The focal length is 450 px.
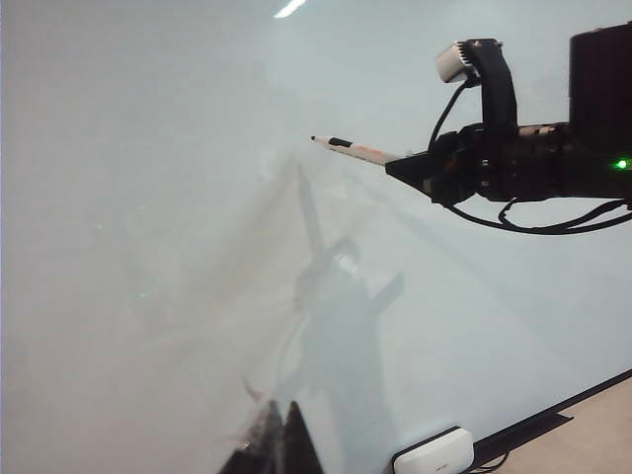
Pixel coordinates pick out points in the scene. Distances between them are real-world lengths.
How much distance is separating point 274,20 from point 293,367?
411 mm

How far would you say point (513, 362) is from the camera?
0.713 m

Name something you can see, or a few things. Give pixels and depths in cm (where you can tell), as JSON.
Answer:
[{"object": "eraser", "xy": [434, 454], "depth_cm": 65.2}, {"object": "marker pen", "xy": [355, 150]}, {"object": "board", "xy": [148, 247], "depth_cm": 48.3}]

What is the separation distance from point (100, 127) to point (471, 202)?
1.529 feet

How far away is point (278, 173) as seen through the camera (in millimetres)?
520

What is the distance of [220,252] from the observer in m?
0.512

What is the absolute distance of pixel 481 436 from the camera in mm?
715

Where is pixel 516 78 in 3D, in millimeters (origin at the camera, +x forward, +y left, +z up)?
(615, -262, 218)

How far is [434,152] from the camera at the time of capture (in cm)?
36.8

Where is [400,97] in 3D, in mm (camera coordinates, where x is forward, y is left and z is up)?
(558, -94, 175)

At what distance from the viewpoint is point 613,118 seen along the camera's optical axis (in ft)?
0.954

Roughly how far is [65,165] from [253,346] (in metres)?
0.283

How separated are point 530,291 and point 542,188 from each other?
0.416 metres

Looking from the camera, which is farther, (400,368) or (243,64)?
(400,368)

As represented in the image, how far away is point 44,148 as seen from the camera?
433 mm

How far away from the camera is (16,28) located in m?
0.408

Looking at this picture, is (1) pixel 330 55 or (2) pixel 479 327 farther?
(2) pixel 479 327

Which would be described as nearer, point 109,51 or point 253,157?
point 109,51
